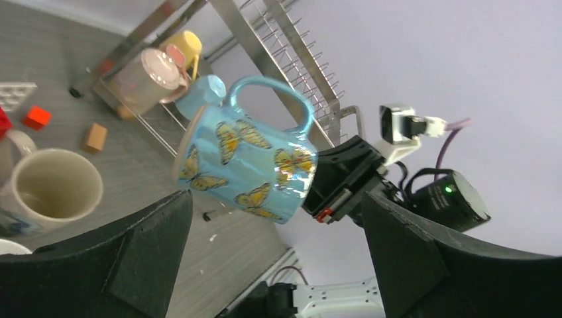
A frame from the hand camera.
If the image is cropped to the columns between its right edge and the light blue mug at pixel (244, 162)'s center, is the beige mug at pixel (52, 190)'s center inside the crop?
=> no
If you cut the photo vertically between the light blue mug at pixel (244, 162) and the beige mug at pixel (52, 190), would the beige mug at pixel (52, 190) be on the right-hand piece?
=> no
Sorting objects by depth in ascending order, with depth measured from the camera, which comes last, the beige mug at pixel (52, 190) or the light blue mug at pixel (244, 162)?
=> the beige mug
